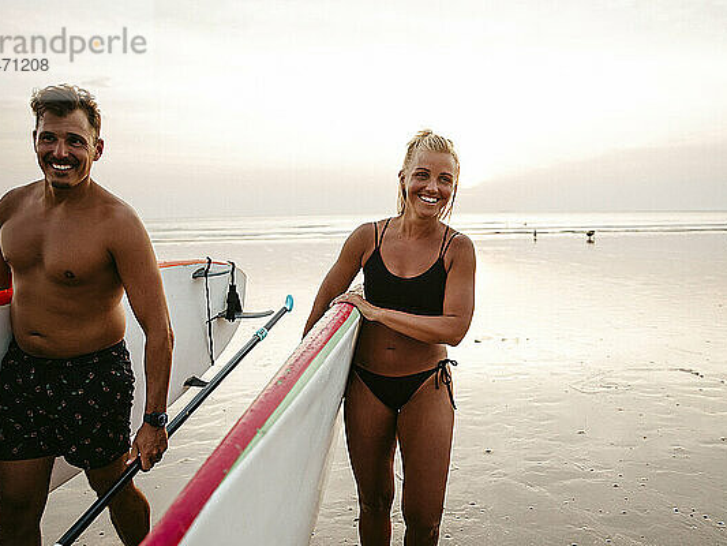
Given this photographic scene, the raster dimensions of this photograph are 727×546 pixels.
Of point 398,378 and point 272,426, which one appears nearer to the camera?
point 272,426

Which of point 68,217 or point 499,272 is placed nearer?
point 68,217

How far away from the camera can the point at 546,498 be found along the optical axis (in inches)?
132

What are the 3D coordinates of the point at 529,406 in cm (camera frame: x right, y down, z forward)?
(129, 103, 475)

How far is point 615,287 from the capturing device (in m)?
11.0

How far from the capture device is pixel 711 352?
6.20 metres

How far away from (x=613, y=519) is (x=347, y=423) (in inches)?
63.9

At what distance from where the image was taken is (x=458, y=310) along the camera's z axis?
2.26m

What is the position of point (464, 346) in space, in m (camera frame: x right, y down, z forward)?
(1.09, 0.79, 6.64)

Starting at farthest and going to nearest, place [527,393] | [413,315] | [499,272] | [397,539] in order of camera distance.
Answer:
[499,272], [527,393], [397,539], [413,315]

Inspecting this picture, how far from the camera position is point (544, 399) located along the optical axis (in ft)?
16.1

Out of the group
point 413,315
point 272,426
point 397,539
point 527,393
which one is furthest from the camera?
point 527,393

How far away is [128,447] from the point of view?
2564 mm

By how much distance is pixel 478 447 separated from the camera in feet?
13.3

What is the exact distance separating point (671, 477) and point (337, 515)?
6.36ft

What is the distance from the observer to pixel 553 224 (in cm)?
4696

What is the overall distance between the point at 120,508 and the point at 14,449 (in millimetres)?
491

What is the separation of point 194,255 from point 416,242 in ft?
55.3

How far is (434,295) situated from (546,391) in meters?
3.15

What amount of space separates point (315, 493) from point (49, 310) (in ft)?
4.05

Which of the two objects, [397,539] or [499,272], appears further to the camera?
[499,272]

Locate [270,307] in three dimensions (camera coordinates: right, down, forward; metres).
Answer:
(-1.33, 0.50, 8.75)

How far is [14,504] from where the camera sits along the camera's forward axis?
227 cm
